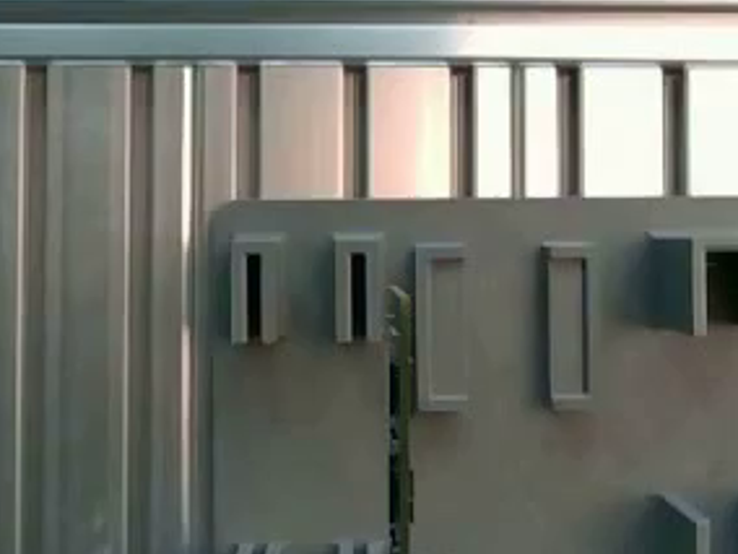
In the actual world, point [110, 498] is how far from the plate at [505, 451]? Use a full sentence.
Answer: Point [110, 498] and the plate at [505, 451] are 0.146 m apart.
How far from the camera would you say the plate at [505, 451] is? Use a full sentence.
Answer: The camera is separated from the plate at [505, 451] by 0.382 m.
what depth is point [689, 316] at
Use a full sentence.
Answer: Seen from the camera, point [689, 316] lies at a depth of 0.348 m.
